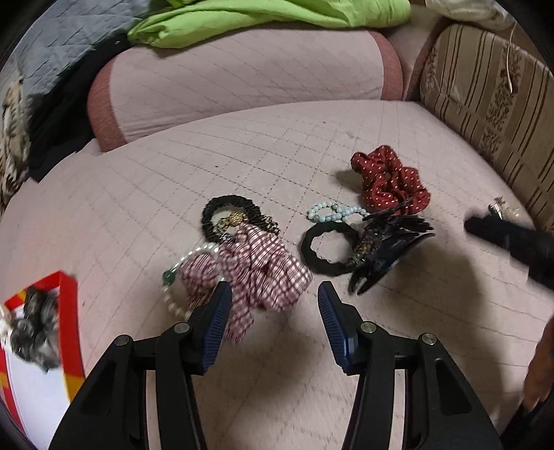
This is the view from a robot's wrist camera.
Q1. How far is the red dotted scrunchie from where the picture was taken (millimetres)?
A1. Around 206 mm.

Q2. Where in the image do you see a pink quilted sofa seat, and how far from the camera (in millimetres)?
A2. (138, 215), 214 mm

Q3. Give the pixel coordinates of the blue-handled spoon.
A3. Not in frame.

Q4. Who is nearer to the camera, pixel (207, 216) or pixel (324, 160)?
A4. Pixel (207, 216).

